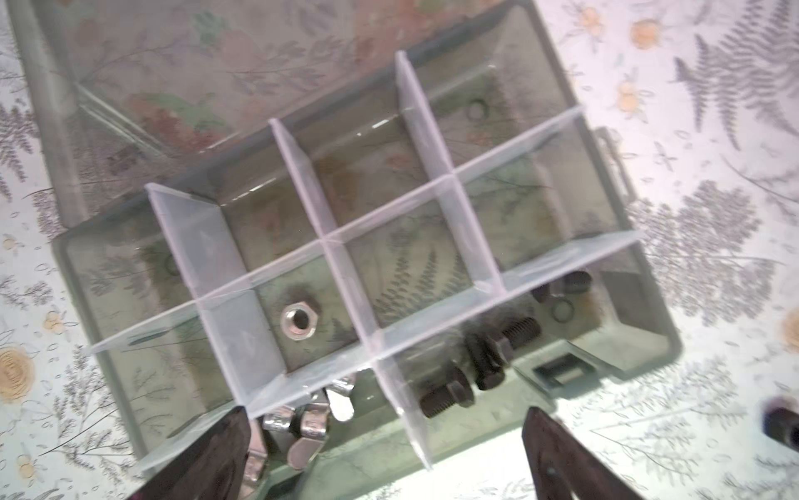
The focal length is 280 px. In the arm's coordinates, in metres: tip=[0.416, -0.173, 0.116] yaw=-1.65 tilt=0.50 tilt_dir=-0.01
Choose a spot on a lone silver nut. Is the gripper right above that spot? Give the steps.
Lone silver nut: at (300, 321)
Going straight down, the gripper lands at: (396, 338)
Error right in the picture ≈ -0.068 m
Error up in the picture ≈ 0.012 m
Picture right, in the arm's axes = (cos(yaw), sin(yaw)) = (cos(-1.65), sin(-1.65)) = (-0.079, -0.997)
Picture up, in the arm's axes = (-sin(yaw), cos(yaw)) = (0.997, -0.079)
Move = error right * picture right + error up * picture up = -0.068 * (-0.079, -0.997) + 0.012 * (0.997, -0.079) = (0.017, 0.067) m
Target = tip + move = (0.416, -0.173) + (0.017, 0.067) = (0.433, -0.106) m
Distance to move = sqrt(0.017^2 + 0.067^2) = 0.069 m
Lined up (within 0.02 m)? 0.069 >= 0.02, so no
